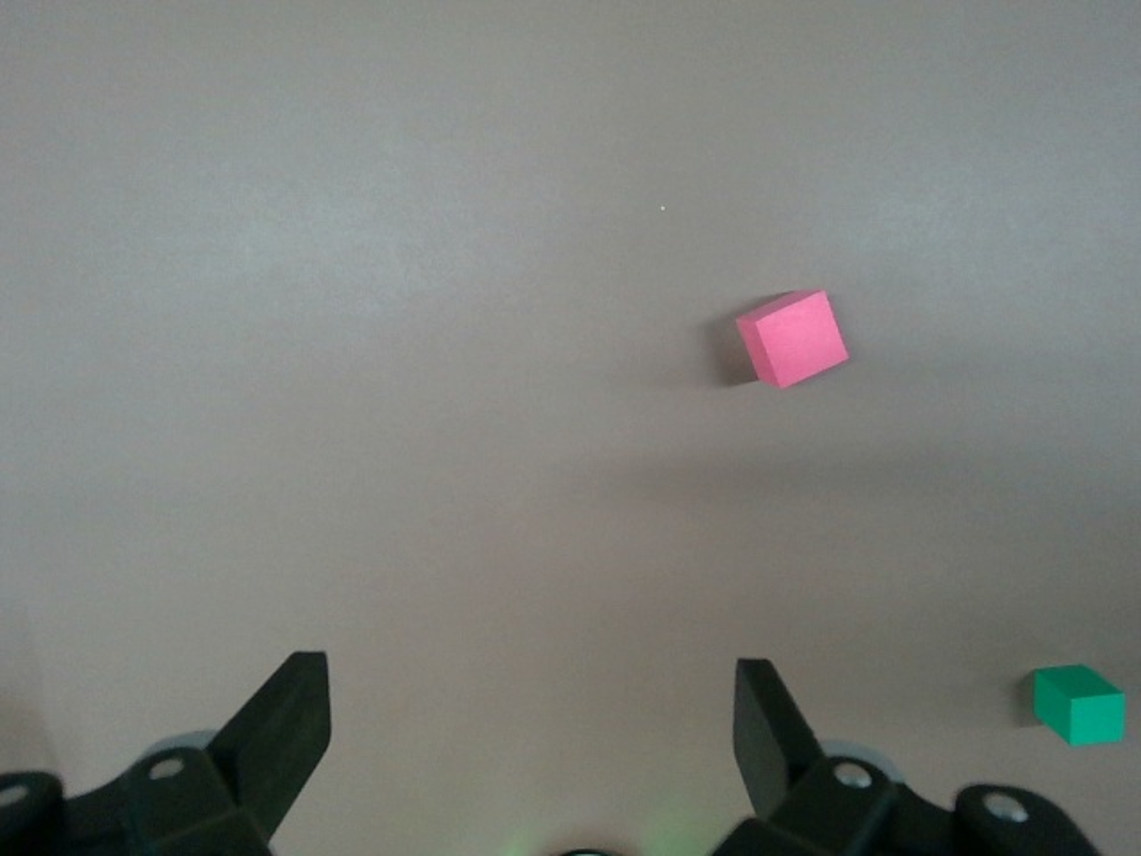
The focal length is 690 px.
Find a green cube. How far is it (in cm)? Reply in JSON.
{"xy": [1079, 703], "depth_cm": 63.1}
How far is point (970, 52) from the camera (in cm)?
55.9
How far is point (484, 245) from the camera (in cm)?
58.3
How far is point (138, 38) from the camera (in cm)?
54.4
